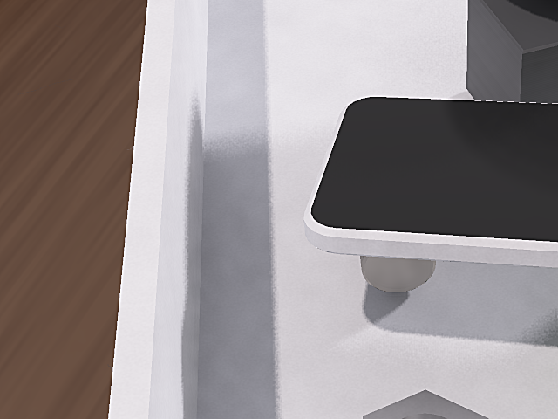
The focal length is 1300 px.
Input: Distance of the spot at pixel 140,231 from the lens? No need to be exact.
Output: 31 cm
Input: Distance of the spot at pixel 324,367 from the lens? No need to be exact.
Output: 37 cm
Input: Distance of the spot at pixel 459,106 from the lens? No need to be exact.
Output: 38 cm
Input: Distance of the spot at pixel 302,388 from the lens? No need to be exact.
Output: 37 cm
